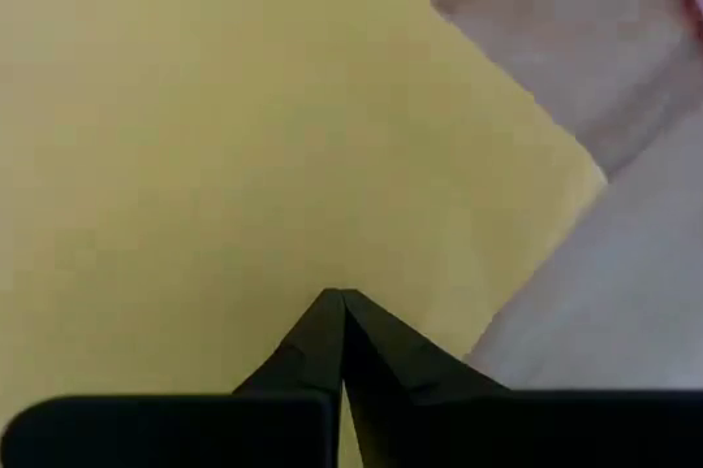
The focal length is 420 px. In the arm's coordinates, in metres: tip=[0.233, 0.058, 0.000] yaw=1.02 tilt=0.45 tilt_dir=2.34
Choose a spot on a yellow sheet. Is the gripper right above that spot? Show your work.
Yellow sheet: pixel (176, 161)
Spot straight below the gripper: (341, 310)
Offset right in the image ≈ -0.046 m
Offset up in the image ≈ 0.040 m
Image right, in the arm's axes = (cos(yaw), sin(yaw)) = (cos(1.02), sin(1.02)) = (0.523, 0.852)
Image up, in the arm's axes = (-sin(yaw), cos(yaw)) = (-0.852, 0.523)
Move = offset right × image right + offset up × image up = -0.046 × (0.523, 0.852) + 0.040 × (-0.852, 0.523) = (-0.058, -0.018) m
Goal = tip + move = (0.233, 0.058) + (-0.058, -0.018) = (0.175, 0.040) m
Length of the move = √((-0.058)² + (-0.018)²) = 0.061 m
Lined up (within 0.02 m)? 0.061 ≥ 0.02, so no
